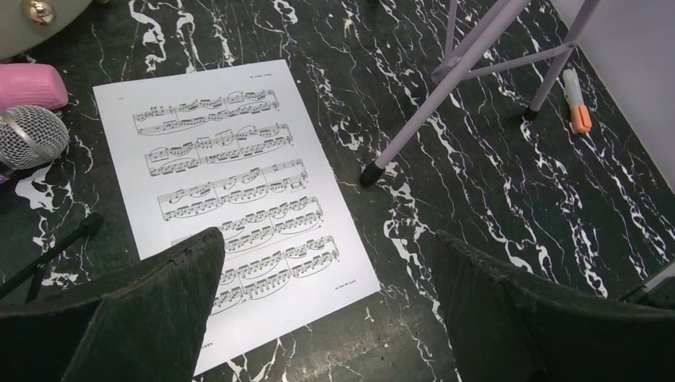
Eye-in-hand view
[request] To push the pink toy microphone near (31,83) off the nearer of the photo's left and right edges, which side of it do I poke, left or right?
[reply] right
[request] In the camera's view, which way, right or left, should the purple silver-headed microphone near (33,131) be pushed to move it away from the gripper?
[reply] left
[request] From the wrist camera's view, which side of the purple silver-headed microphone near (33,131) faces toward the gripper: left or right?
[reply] right
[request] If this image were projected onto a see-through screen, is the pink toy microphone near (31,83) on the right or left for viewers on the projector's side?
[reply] left
